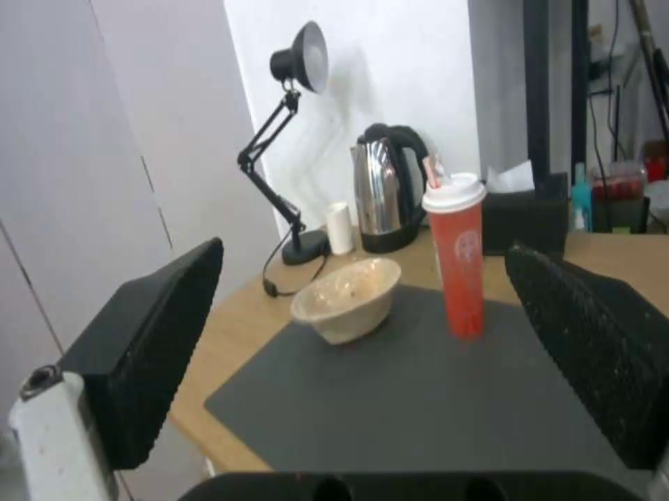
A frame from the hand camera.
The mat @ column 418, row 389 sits 48.9 cm from the camera.
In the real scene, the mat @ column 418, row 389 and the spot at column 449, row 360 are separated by 6.6 cm, point to point.
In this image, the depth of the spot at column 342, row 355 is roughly 59.6 cm.
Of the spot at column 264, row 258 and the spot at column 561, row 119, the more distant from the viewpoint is the spot at column 264, row 258.
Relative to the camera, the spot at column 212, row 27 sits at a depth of 118.3 cm.
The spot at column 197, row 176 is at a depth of 123.5 cm.
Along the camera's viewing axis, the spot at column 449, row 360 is 51.9 cm out.
